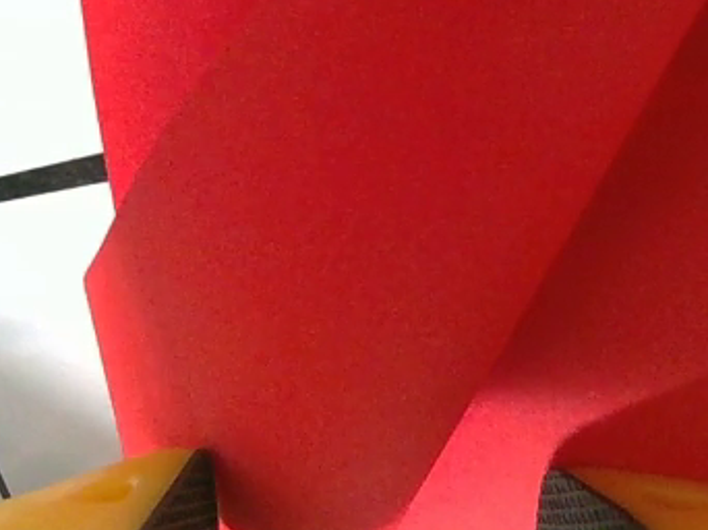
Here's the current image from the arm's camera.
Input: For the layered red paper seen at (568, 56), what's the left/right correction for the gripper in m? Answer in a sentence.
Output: The lateral move that lines the hand up with the layered red paper seen at (568, 56) is 0.013 meters right.
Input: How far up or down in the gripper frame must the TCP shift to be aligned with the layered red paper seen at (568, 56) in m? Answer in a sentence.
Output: In the end effector's frame, the layered red paper seen at (568, 56)'s up/down displacement from the approach line is 0.052 meters up.
